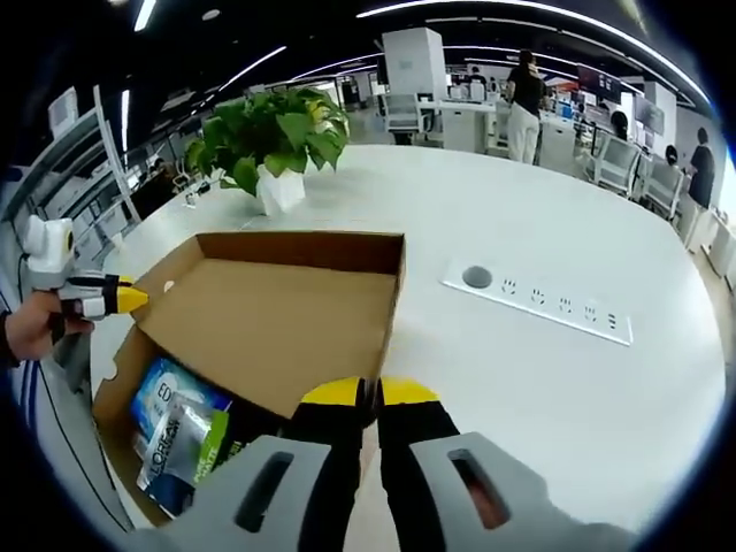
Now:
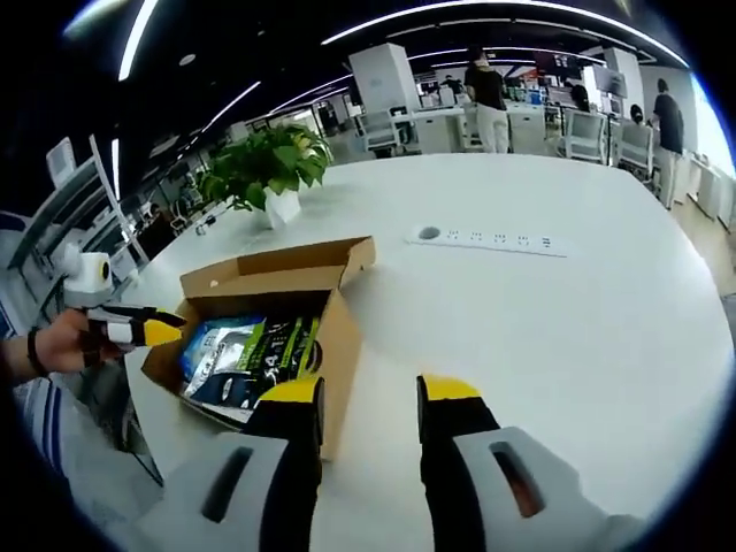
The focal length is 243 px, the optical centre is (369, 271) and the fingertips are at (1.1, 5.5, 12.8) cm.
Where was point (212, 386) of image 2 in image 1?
[166, 487]
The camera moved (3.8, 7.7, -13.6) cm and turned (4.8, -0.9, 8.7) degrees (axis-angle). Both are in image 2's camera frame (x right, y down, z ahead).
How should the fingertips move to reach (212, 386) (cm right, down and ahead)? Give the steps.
In image 1: (166, 487)
Lens distortion: too large to triangulate
Estimated depth ≈ 19.9 cm
Right of the camera ≈ -16.8 cm
Down from the camera ≈ 12.4 cm
Offset = (right, down, depth) - fingertips = (-16.8, 12.4, 19.9) - (1.1, 5.5, 12.8) = (-17.9, 6.9, 7.1) cm
Between the fingers? no
